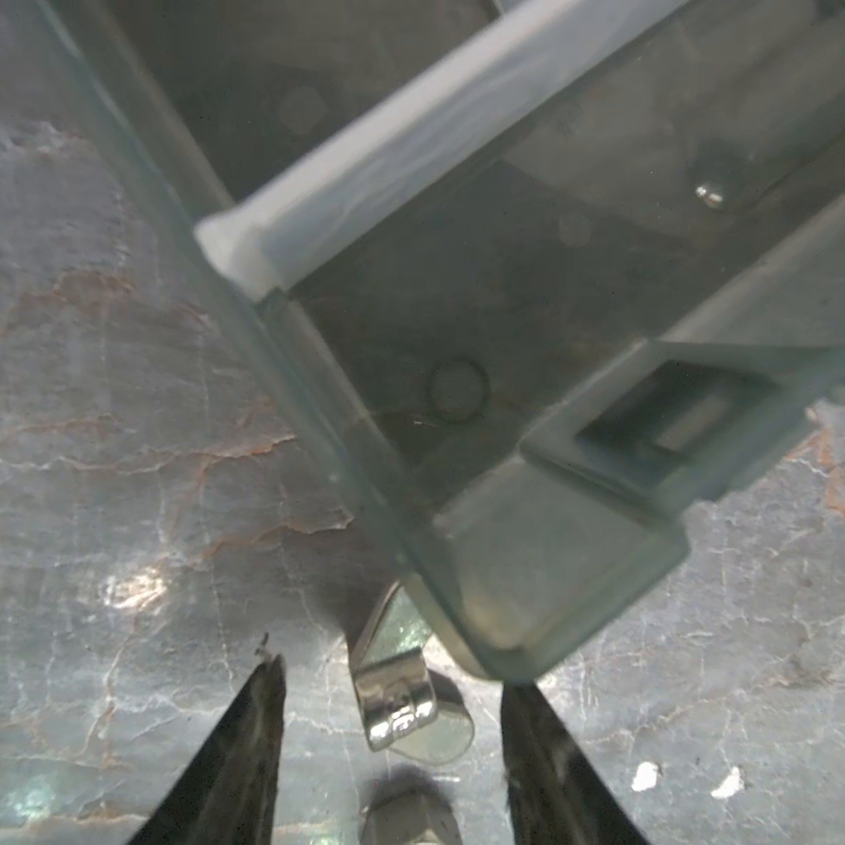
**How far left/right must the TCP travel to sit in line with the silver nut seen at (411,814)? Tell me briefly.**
0.2 inches to the right.

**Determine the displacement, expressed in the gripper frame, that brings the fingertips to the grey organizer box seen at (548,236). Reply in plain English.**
1.5 inches to the right, 2.9 inches up and 2.1 inches forward, relative to the hand.

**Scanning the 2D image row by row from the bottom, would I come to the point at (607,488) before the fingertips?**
No.

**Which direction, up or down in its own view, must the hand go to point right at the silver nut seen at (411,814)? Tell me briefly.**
Looks like down.

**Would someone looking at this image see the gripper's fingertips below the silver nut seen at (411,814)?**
No.

